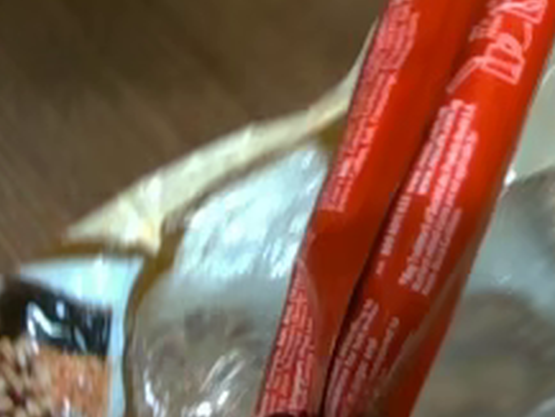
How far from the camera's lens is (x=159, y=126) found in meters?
0.239

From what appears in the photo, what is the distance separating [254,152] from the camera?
8.08 inches

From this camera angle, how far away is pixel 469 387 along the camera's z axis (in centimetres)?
16.6

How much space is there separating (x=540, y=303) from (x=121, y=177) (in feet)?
0.405

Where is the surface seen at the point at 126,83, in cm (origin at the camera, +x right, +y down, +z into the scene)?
(-4.4, -3.7, 24.8)

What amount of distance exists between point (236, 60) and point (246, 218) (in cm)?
6.1

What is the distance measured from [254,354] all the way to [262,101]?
80 millimetres

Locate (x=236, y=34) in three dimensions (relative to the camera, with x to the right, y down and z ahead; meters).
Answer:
(-0.011, -0.051, 0.242)

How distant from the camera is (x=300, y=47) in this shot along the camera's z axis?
9.20 inches

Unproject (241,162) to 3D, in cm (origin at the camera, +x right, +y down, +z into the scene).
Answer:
(-0.8, -1.2, 20.6)

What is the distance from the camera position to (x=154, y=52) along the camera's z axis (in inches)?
9.76

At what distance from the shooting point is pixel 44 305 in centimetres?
19.9

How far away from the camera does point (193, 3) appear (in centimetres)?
24.9

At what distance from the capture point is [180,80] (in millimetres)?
242

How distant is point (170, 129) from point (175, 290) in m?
0.061

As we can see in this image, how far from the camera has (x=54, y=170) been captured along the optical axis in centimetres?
24.5
